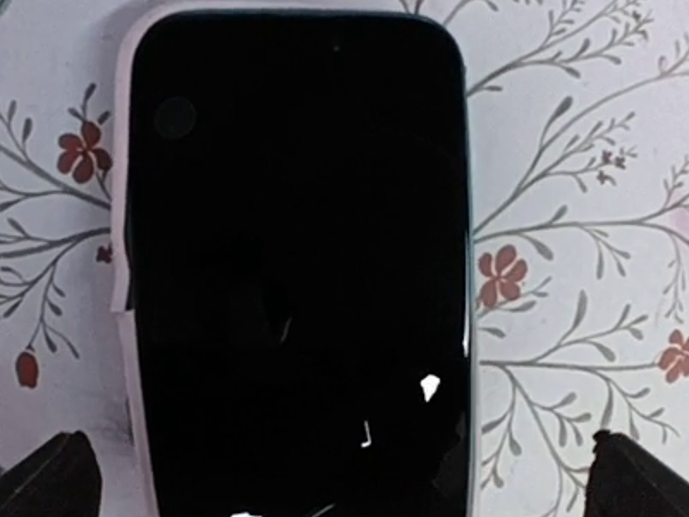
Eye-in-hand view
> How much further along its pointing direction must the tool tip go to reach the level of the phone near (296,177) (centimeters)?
4.1 cm
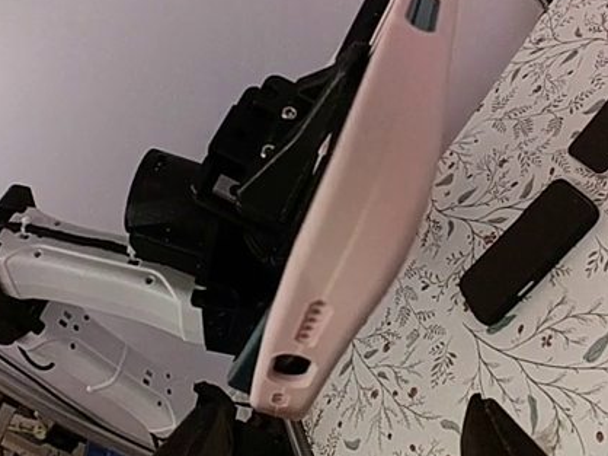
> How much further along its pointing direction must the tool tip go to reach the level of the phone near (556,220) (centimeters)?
30.4 cm
